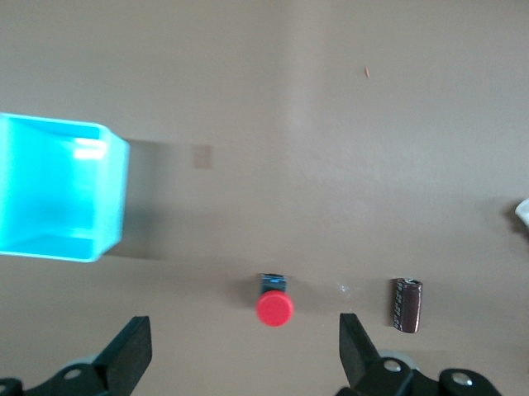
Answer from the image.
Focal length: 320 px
With respect to the gripper tips, the lateral displacement of the red button at [274, 307] is 1.8cm right.
Moving straight along its axis, the tool tip reaches the level of the red button at [274, 307] after 16.3cm.
